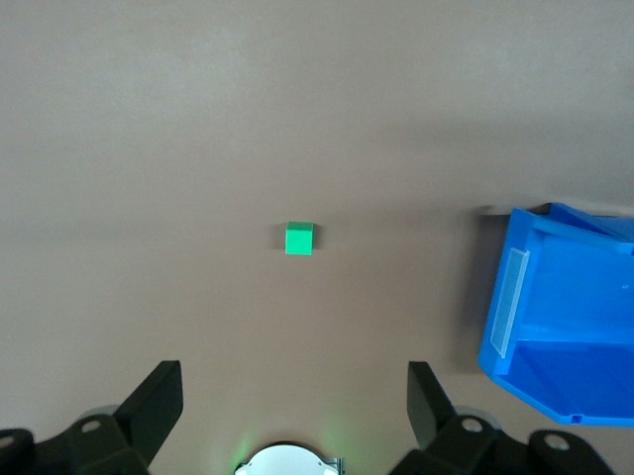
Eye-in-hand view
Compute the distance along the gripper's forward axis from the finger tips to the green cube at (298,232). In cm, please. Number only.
34.1
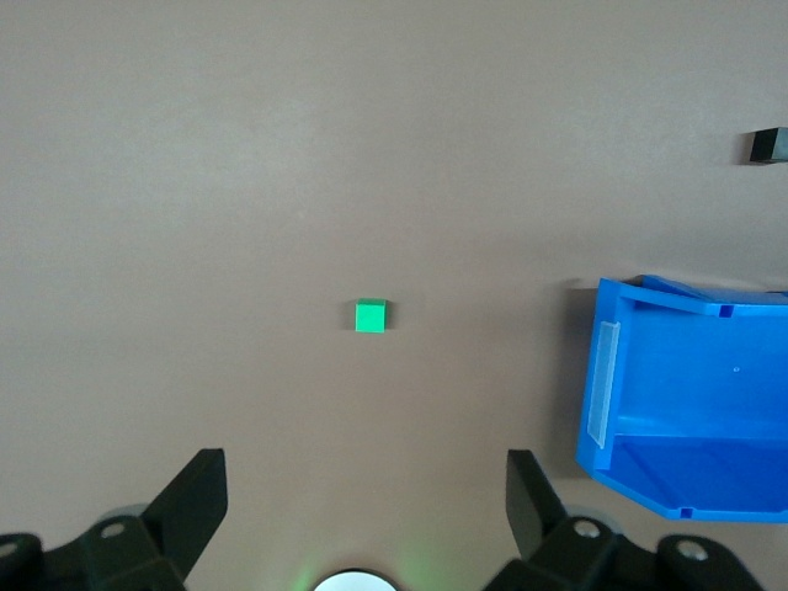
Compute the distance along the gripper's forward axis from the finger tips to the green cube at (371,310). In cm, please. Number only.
41.4
